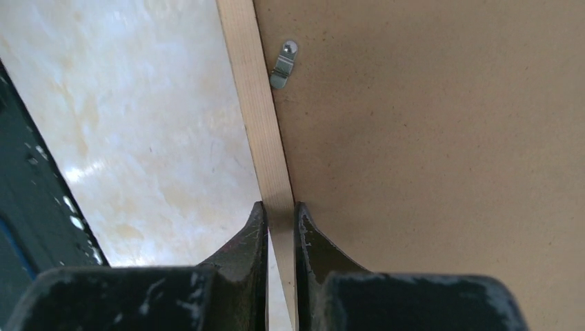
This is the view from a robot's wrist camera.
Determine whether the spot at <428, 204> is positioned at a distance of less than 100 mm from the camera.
No.
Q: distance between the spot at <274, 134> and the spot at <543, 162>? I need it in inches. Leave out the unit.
6
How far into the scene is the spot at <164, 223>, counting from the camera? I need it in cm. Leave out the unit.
24
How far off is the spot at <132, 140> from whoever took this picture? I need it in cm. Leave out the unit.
23
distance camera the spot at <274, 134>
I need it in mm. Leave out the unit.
130
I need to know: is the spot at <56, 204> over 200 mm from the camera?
Yes.
